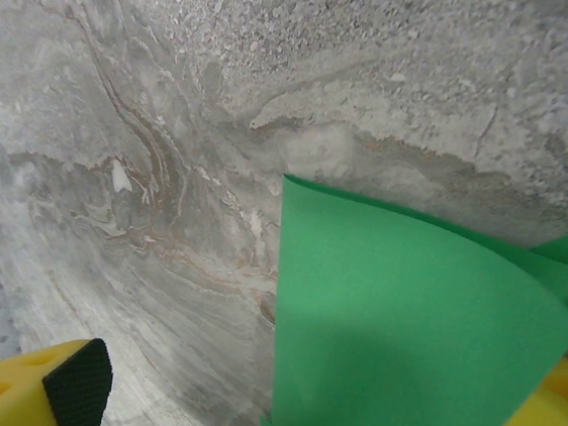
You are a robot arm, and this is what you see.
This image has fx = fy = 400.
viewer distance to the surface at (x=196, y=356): 193mm
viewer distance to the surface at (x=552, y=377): 73mm
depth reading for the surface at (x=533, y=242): 79mm
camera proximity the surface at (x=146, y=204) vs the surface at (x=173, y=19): the surface at (x=173, y=19)
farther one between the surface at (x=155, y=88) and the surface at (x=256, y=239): the surface at (x=155, y=88)
